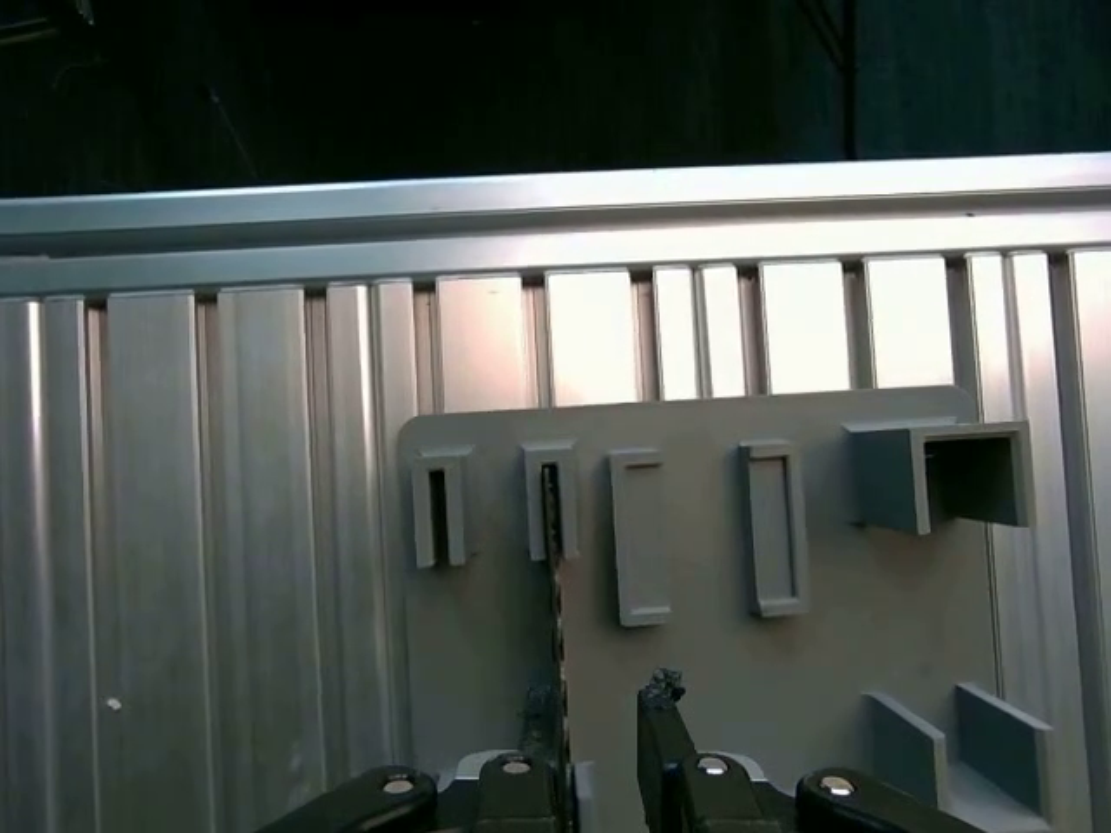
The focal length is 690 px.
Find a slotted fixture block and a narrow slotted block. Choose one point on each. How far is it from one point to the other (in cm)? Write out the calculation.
Slotted fixture block: at (969, 485), depth ~ 23.2 cm
Narrow slotted block: at (634, 467), depth ~ 23.6 cm
Offset across the image ~ 11.4 cm
Depth offset = 23.6 - 23.2 = 0.4 cm
Total distance = sqrt(offset across the image**2 + depth offset**2) = sqrt(11.4**2 + 0.4**2) = 11.4 cm
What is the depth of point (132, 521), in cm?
24.3
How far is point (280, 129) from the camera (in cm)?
105.0
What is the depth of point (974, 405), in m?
0.254
